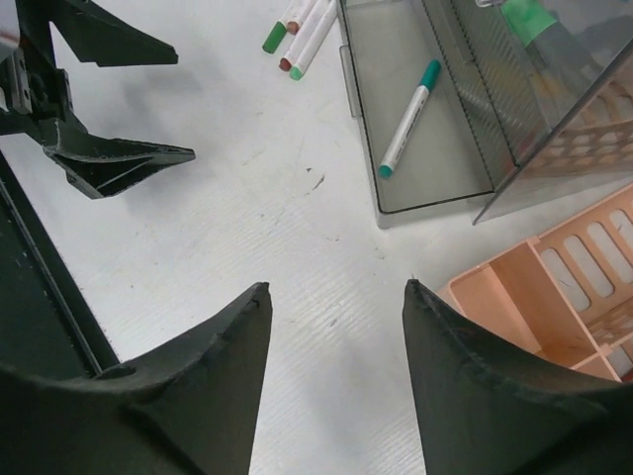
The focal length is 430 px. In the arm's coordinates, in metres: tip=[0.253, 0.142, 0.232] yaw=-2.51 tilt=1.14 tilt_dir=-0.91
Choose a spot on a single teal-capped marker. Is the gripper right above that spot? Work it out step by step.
Single teal-capped marker: at (408, 117)
Going straight down, the gripper lands at: (357, 328)
Offset right in the picture ≈ 0.049 m
Offset up in the picture ≈ 0.184 m
Picture right, in the arm's axes = (cos(yaw), sin(yaw)) = (cos(-2.51), sin(-2.51)) = (-0.807, -0.590)
Picture up, in the arm's axes = (-sin(yaw), cos(yaw)) = (0.590, -0.807)
Move = offset right × picture right + offset up × picture up = 0.049 × (-0.807, -0.590) + 0.184 × (0.590, -0.807) = (0.069, -0.177) m
Target = tip + move = (0.253, 0.142) + (0.069, -0.177) = (0.322, -0.035) m
Length of the move = √(0.069² + (-0.177)²) = 0.190 m
Lined up (within 0.02 m)? 0.190 ≥ 0.02, so no
